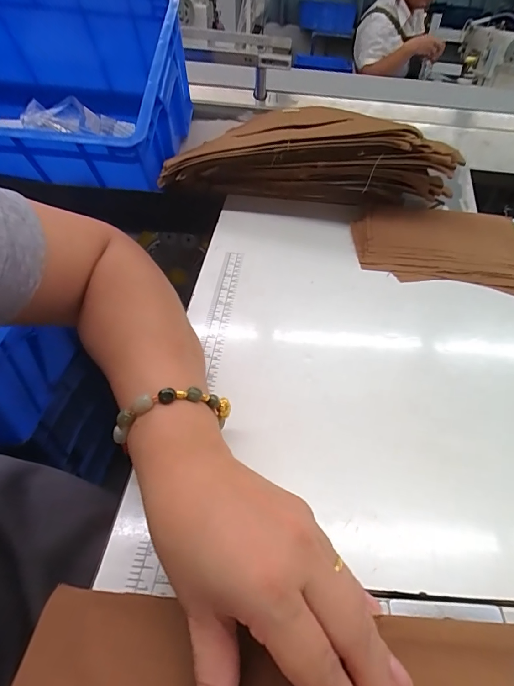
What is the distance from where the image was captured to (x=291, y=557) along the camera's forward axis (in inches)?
6.49

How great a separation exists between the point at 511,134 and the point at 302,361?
77.2 cm

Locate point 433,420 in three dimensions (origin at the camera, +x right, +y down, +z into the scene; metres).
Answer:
(0.246, 0.107, 0.493)

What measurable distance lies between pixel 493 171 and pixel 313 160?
1.822 ft

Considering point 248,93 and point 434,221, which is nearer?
point 434,221

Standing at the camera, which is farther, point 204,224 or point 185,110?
point 185,110

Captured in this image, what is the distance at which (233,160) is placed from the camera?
0.49 m

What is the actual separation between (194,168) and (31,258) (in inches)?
12.23

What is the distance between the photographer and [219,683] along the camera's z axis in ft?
0.56

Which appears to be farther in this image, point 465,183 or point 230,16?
point 230,16

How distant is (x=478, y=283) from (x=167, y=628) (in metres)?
0.45

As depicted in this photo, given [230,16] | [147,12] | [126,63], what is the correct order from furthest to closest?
[230,16], [126,63], [147,12]

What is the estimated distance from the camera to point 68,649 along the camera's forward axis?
0.19m

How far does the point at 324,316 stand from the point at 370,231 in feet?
0.43

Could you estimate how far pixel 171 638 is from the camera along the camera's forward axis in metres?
0.19

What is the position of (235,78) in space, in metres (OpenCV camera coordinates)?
(-0.046, -0.597, 0.806)

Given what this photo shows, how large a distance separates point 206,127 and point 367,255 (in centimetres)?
54.3

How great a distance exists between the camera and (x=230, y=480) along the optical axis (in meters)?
0.20

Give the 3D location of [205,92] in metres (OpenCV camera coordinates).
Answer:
(-0.114, -0.566, 0.812)

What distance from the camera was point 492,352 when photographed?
1.430 ft

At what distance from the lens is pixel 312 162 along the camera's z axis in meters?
0.47

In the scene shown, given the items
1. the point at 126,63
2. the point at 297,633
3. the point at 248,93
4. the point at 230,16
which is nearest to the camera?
the point at 297,633

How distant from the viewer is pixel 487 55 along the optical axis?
1.36 metres
